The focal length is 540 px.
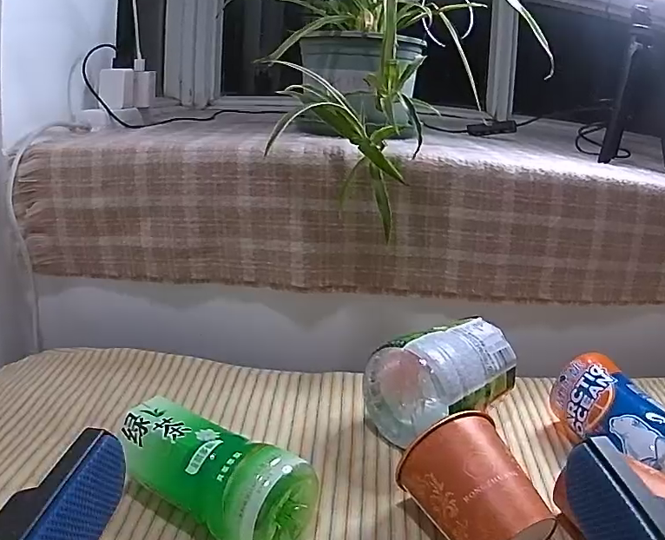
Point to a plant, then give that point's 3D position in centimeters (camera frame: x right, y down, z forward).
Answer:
(363,57), at (3.3, -23.0, 54.4)

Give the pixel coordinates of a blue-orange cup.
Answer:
[619,410]

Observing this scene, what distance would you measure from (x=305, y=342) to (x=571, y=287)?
0.898ft

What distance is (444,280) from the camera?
498 mm

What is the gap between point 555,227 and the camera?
474 mm

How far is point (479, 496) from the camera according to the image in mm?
258

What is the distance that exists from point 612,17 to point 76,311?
135.5 cm

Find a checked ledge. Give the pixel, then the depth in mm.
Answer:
[408,222], 482 mm

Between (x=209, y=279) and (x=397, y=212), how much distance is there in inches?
7.44

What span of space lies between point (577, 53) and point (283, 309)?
1.107m

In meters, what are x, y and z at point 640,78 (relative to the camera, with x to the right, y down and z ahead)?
(0.362, -0.230, 0.525)

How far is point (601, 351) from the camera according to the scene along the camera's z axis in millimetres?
517

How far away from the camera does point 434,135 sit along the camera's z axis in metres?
0.619

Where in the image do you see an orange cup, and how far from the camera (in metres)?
(471, 492), 0.261 metres

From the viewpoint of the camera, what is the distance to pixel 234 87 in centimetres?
120.9

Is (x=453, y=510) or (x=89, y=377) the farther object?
(x=89, y=377)

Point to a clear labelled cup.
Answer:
(438,379)

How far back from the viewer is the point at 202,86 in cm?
114.8

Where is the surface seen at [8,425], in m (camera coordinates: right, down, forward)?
(-0.257, 0.121, 0.351)

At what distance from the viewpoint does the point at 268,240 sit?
48.9cm

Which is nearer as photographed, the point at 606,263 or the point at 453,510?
the point at 453,510

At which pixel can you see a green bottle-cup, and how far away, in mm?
(220, 483), 257 mm
